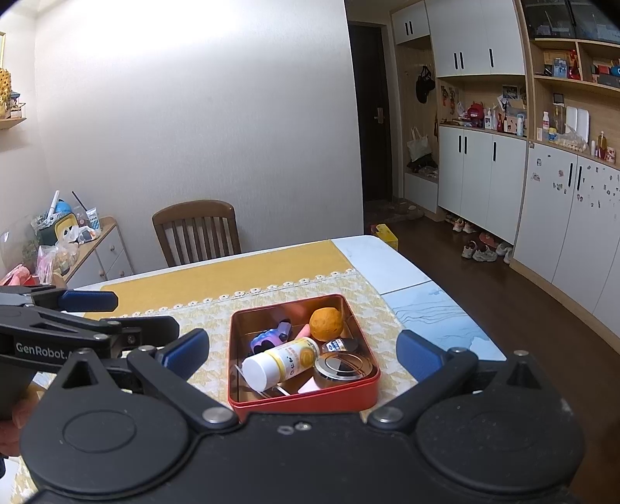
Query: Camera-to-pixel x=309, y=140 range in cm? Just the number.
Result: 131.8
Query: Is pixel x=457, y=203 farther from the camera than pixel x=135, y=146, or is it the other way around?
Result: pixel x=457, y=203
Query: Distance from camera to pixel x=131, y=143: does it exceed 60 cm?
Result: yes
Query: Depth of pixel x=371, y=325 minus depth of pixel x=112, y=341 in cm? Just the number.
Result: 36.0
